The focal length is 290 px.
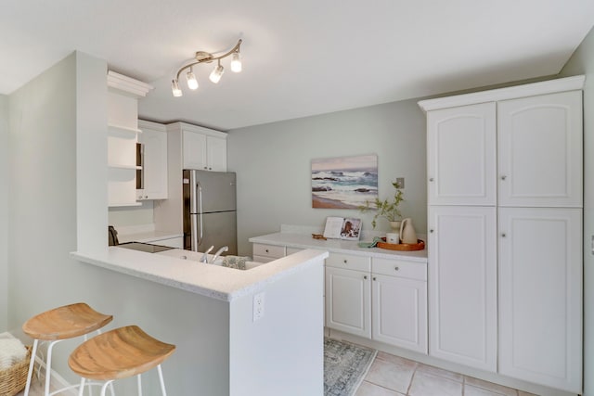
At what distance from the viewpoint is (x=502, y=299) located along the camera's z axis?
2039 millimetres

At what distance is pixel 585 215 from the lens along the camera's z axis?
1.80 m

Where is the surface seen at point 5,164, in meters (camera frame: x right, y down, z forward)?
(-2.66, -0.30, 2.62)

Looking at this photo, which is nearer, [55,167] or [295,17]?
[295,17]

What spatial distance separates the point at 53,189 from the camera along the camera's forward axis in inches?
79.8

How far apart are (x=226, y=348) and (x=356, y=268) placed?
1612 millimetres

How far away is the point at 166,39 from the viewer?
169 cm

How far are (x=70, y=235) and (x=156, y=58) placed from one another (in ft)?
4.26

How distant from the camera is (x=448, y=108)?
2.19 meters

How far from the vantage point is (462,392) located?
2064mm

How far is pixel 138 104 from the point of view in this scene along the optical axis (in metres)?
2.93

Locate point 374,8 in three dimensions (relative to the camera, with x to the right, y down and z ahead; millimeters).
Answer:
(383, -936, 1425)

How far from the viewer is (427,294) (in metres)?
2.29

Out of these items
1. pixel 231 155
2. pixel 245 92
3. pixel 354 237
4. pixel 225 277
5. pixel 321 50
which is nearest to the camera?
pixel 225 277

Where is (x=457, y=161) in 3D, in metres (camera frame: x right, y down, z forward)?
(1.21, -0.27, 2.18)

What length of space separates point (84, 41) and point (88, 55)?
0.17 meters

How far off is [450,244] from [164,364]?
205 centimetres

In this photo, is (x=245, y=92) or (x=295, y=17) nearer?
(x=295, y=17)

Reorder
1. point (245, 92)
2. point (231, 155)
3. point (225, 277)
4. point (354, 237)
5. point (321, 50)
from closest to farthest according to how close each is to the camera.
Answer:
1. point (225, 277)
2. point (321, 50)
3. point (245, 92)
4. point (354, 237)
5. point (231, 155)

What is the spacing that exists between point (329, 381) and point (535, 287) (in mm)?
1589

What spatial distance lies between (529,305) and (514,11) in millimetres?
1817

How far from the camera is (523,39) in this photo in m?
1.73

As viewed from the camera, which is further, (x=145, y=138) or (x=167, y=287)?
(x=145, y=138)
